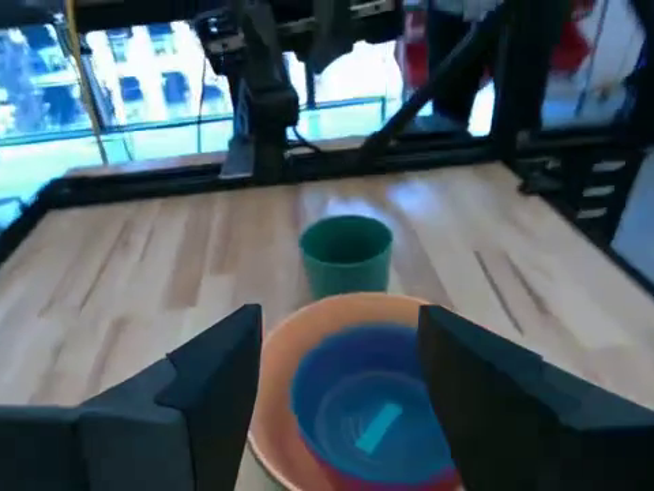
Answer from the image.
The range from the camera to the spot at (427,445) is 12 inches.
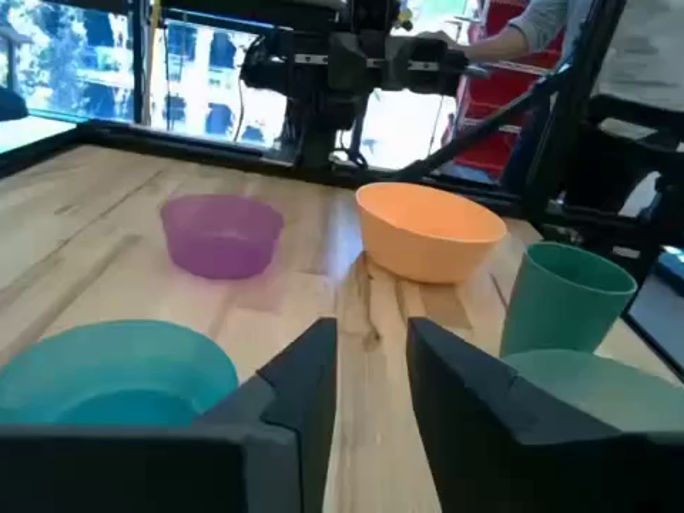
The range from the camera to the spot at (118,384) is 11 inches.
